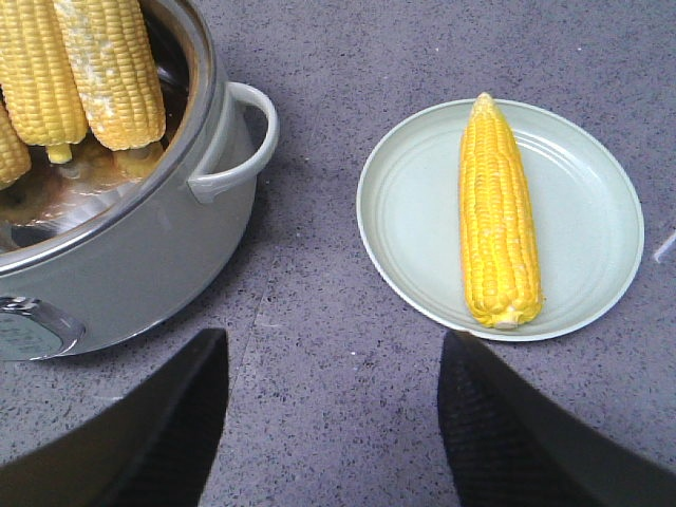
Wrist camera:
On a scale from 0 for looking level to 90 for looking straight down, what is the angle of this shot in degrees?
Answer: 63 deg.
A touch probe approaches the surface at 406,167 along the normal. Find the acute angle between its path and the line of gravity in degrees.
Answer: 17 deg.
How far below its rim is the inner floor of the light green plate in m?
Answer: 0.021 meters.
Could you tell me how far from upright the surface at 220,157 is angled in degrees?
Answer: 9 deg.
